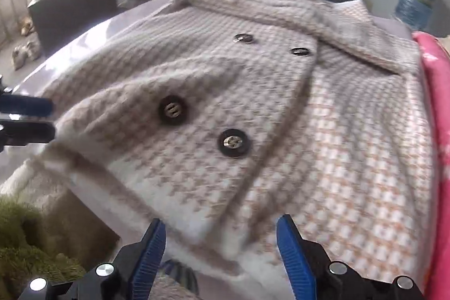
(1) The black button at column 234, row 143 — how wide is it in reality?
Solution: My estimate is 2.7 centimetres.
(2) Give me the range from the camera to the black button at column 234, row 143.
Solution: 20.2 centimetres from the camera.
